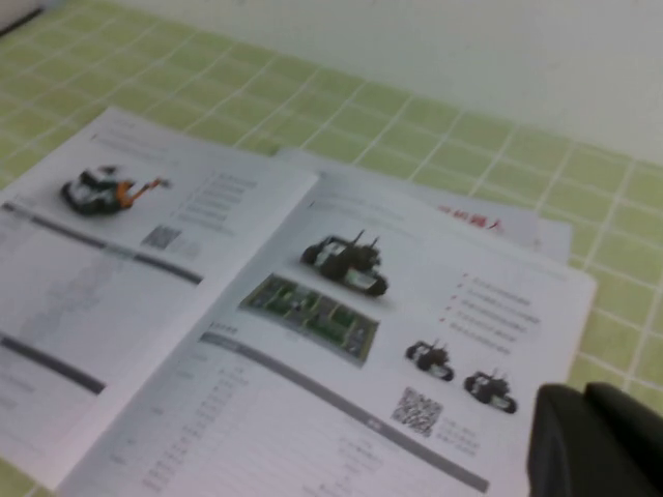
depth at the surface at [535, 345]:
386mm
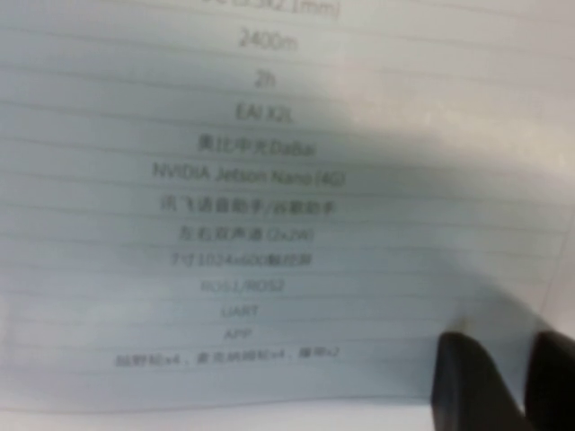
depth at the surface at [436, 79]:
104mm
